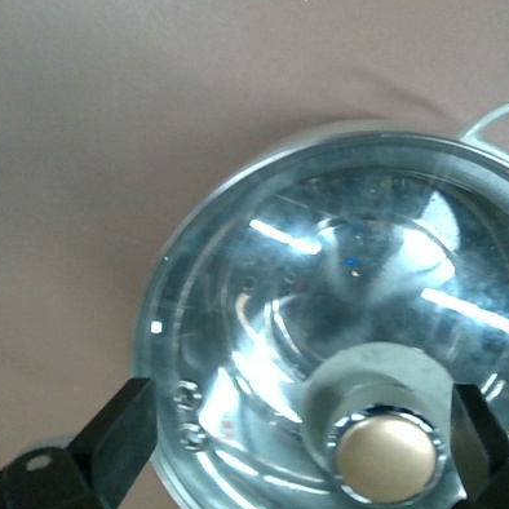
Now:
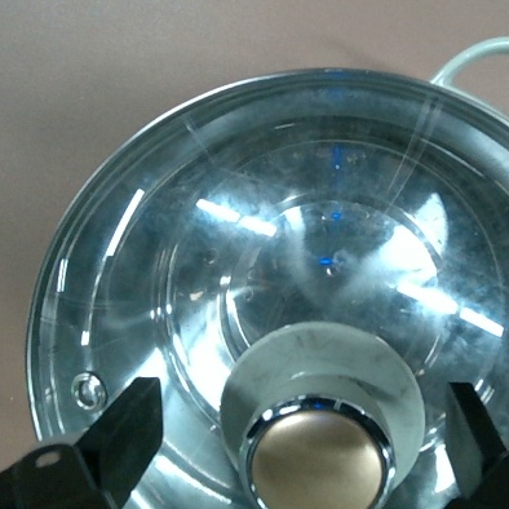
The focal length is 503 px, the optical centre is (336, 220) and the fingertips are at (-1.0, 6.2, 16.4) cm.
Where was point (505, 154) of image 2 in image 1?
out of view
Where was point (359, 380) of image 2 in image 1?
[412, 388]
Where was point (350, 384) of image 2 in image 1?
[406, 392]
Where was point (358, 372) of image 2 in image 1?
[411, 382]
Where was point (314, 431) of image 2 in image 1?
[381, 431]
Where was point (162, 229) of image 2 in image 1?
[225, 253]
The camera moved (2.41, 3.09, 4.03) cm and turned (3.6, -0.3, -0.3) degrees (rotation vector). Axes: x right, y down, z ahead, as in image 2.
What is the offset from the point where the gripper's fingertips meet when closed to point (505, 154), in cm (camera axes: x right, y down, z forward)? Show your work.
Same point in image 1: out of view, so can't triangulate
Estimated depth ~ 18.7 cm
Right of the camera = (x - centre x) * depth / focal length = (505 - 336) * 18.7 / 503 = 6.3 cm
Down from the camera = (y - centre y) * depth / focal length = (154 - 220) * 18.7 / 503 = -2.5 cm
From the fingertips = (right, down, depth) - fingertips = (6.3, -2.5, 18.7) - (-1.0, 6.2, 16.4) = (7.3, -8.7, 2.3) cm
Between the fingers? no
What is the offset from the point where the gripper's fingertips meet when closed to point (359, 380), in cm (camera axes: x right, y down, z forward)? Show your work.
Same point in image 1: (412, 388)
Lens distortion: small
With the camera's turn undone = (412, 388) rotated by (-3.6, 0.3, 0.3) degrees = (416, 425)
Parallax in x = 416 - 359 = 57 px
Pixels from centre = 416 - 336 = 80 px
Depth = (focal length * move right - pixels from centre * move ahead) / parallax = (503 * 2.41 - 80 * 4.03) / 57 = (1212.23 - 322.4) / 57 = 889.83 / 57 = 15.6 cm
Right of the camera = (x - centre x) * depth / focal length = (359 - 336) * 15.6 / 503 = 0.7 cm
Down from the camera = (y - centre y) * depth / focal length = (380 - 220) * 15.6 / 503 = 5.0 cm
From the fingertips = (right, down, depth) - fingertips = (0.7, 5.0, 15.6) - (-1.0, 6.2, 16.4) = (1.7, -1.2, -0.8) cm
Between the fingers? maybe
